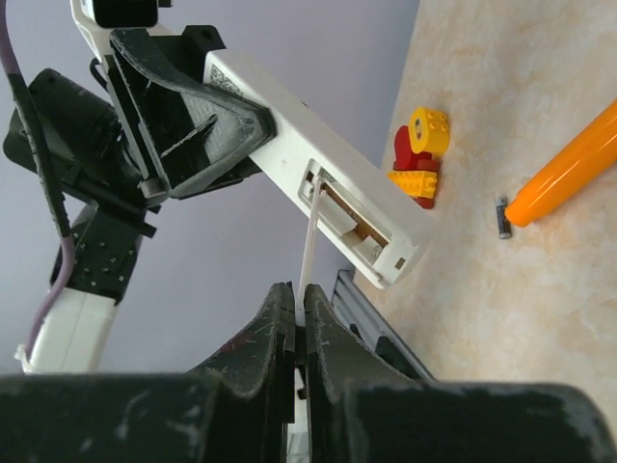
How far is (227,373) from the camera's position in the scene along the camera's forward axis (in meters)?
0.072

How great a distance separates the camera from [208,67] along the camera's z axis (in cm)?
21.7

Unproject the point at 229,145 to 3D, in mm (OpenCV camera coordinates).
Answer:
(-39, -43, 211)

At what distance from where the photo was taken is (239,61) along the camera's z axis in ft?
0.695

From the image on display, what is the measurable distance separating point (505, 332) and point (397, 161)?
266 millimetres

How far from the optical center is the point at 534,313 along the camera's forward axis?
36.8 centimetres

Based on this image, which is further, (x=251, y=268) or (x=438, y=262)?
(x=251, y=268)

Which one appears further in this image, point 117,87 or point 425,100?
point 425,100

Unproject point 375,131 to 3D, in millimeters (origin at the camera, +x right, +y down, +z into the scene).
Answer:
(117, -174, 728)

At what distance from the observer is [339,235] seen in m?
0.186

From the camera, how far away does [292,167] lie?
193mm

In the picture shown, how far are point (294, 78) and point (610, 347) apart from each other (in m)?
0.551

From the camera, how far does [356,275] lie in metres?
0.734

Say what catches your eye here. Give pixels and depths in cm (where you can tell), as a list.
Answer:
- remote control [356,178]: 17.2 cm
- thin white strip [308,241]

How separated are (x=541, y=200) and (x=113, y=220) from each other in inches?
13.47

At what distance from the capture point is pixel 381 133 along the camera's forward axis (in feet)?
2.401

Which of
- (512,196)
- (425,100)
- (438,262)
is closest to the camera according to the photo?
(512,196)

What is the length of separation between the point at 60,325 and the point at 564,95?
473 millimetres
